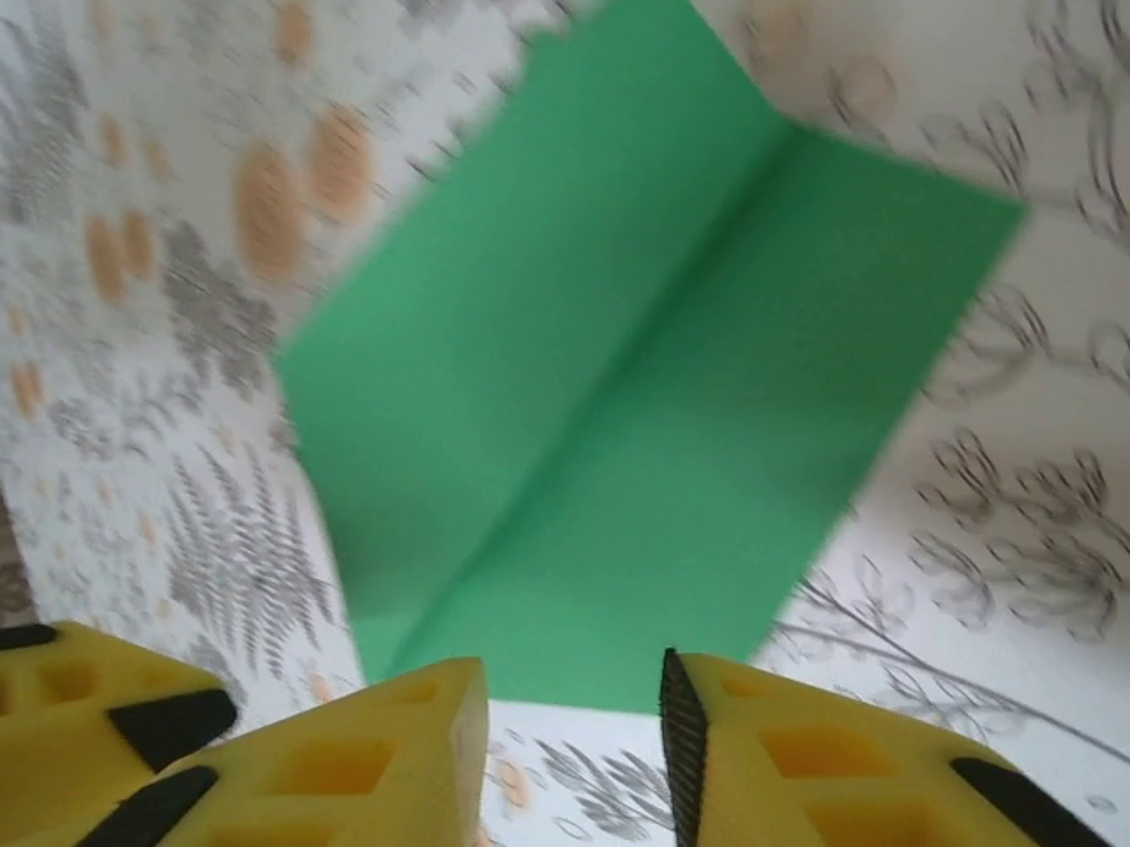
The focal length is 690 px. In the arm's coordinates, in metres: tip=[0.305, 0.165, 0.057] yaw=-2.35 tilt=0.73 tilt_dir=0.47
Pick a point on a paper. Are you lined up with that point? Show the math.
Paper: pixel (636, 406)
Going straight down, the gripper lands at: (737, 570)
Gap right in the picture ≈ -0.021 m
Gap up in the picture ≈ 0.028 m
Picture right, in the arm's axes = (cos(yaw), sin(yaw)) = (cos(-2.35), sin(-2.35)) = (-0.703, -0.711)
Picture up, in the arm's axes = (-sin(yaw), cos(yaw)) = (0.711, -0.703)
Move = gap right · picture right + gap up · picture up = -0.021 · (-0.703, -0.711) + 0.028 · (0.711, -0.703) = (0.035, -0.005) m
Goal = tip + move = (0.305, 0.165) + (0.035, -0.005) = (0.340, 0.160) m
Length of the move = √(0.035² + (-0.005)²) = 0.035 m
Lined up (within 0.02 m)? 0.035 ≥ 0.02, so no
